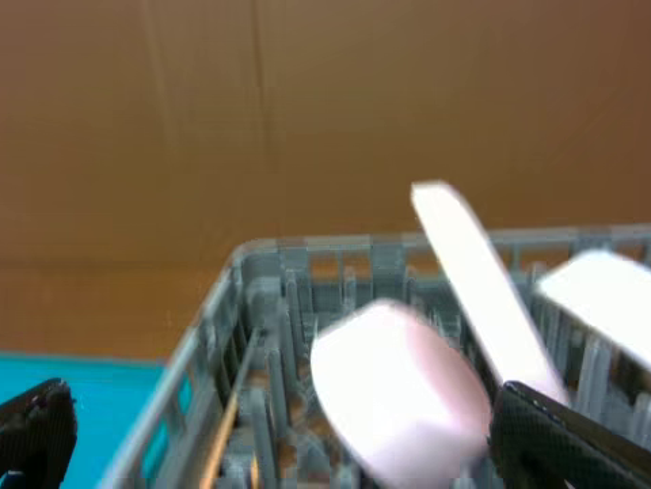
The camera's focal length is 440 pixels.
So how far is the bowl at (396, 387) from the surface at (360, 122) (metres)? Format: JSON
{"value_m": 0.408}

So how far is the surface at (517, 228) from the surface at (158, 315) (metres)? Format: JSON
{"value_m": 0.476}

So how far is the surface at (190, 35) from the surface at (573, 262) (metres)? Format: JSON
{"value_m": 0.497}

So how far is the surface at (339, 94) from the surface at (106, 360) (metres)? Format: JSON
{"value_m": 0.417}

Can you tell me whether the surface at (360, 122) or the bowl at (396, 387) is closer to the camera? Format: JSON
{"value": "bowl at (396, 387)"}

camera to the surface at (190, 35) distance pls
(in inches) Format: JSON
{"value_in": 21.5}

